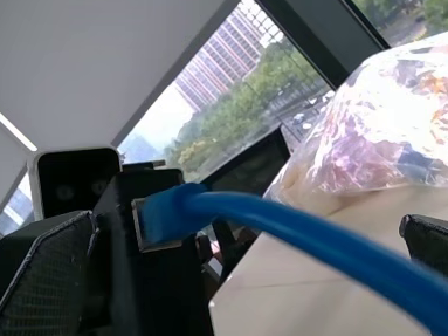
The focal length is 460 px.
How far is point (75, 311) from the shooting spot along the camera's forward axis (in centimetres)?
8.6

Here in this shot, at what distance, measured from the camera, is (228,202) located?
0.090 m

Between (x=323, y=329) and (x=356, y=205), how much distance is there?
163 mm

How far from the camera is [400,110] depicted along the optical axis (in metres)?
0.479

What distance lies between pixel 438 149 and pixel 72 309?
0.397 metres

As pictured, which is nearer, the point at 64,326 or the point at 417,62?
the point at 64,326

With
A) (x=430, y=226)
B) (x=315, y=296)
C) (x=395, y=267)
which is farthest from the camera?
(x=315, y=296)

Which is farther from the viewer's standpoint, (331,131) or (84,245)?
(331,131)

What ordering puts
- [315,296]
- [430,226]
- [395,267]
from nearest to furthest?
[395,267] → [430,226] → [315,296]

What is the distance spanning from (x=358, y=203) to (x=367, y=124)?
0.084 meters

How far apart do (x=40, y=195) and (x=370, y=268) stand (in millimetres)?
183

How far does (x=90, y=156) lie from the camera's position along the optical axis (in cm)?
22.4

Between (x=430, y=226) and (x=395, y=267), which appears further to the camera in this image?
(x=430, y=226)

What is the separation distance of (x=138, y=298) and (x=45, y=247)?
0.048 m

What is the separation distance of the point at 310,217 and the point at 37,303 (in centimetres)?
4.6

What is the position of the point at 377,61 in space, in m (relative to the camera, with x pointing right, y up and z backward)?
(0.182, 0.126, -0.563)

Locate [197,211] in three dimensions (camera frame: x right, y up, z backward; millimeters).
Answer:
(-6, -9, -99)

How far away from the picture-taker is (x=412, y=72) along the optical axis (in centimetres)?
50.7

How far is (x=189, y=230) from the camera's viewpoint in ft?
0.348

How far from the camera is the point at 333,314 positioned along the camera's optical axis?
0.386 meters

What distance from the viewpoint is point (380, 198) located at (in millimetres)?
471

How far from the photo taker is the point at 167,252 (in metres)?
0.123

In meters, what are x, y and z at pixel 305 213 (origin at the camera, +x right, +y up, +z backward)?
(0.014, -0.008, -0.077)
